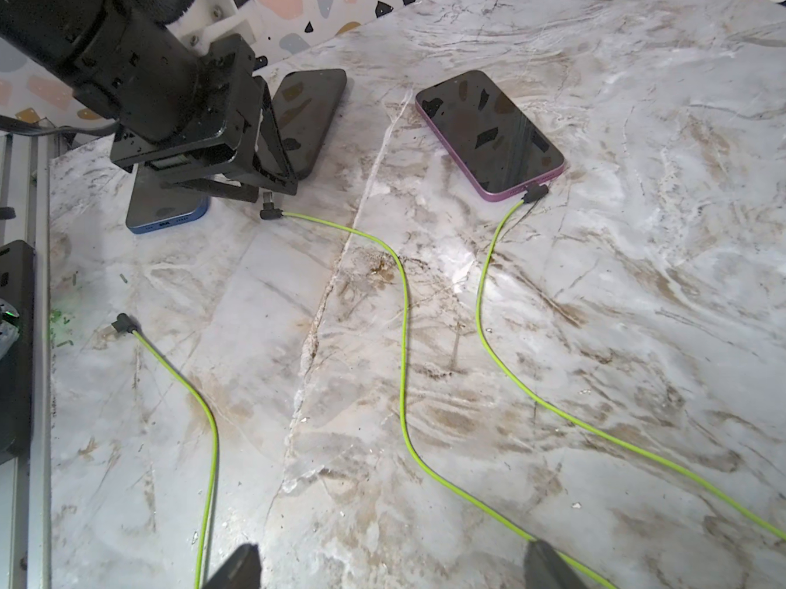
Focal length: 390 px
is the purple-edged phone thinner than 3 cm across

No

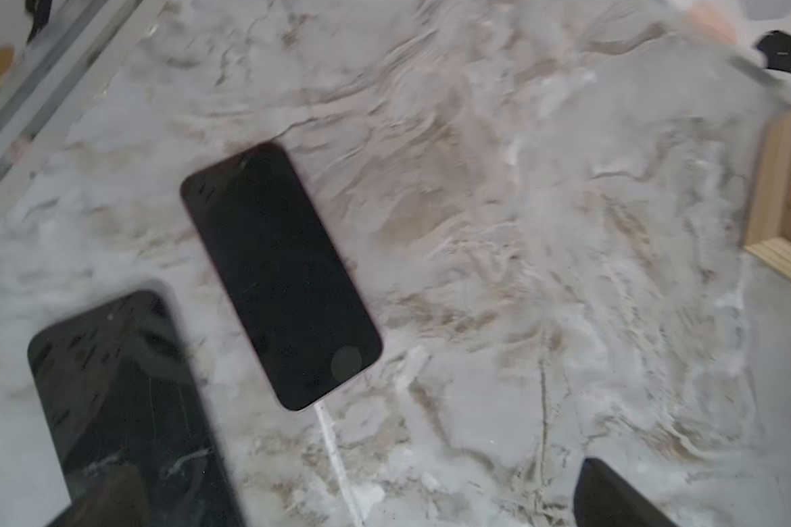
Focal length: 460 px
is the black phone @ 311,332 thinner than 10 cm across

Yes

